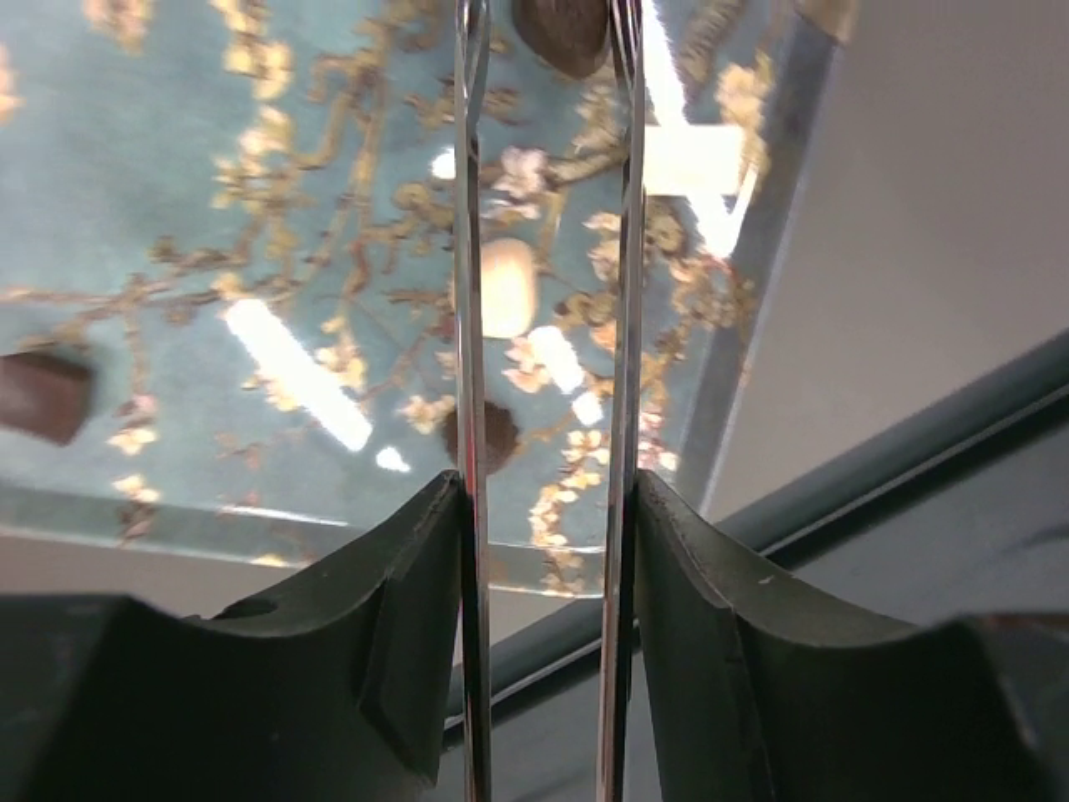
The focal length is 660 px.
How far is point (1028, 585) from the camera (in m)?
0.298
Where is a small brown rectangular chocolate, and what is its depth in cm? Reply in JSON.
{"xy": [45, 388], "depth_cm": 22.1}
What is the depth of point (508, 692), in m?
0.320
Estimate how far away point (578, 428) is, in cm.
25.8
